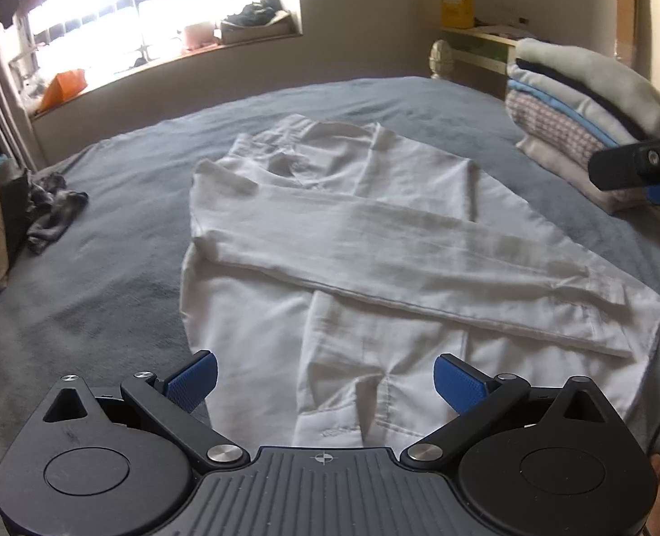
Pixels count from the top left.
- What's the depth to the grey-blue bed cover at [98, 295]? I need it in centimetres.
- Around 30.4 centimetres
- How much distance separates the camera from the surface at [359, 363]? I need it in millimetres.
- Around 235 millimetres
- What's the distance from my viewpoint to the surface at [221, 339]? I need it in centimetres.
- Around 25.6 centimetres
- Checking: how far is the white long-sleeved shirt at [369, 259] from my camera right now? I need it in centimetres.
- Around 30.9 centimetres
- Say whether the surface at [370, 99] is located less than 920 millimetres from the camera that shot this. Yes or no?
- Yes
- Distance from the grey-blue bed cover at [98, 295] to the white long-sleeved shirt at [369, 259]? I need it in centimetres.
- Around 28.9 centimetres
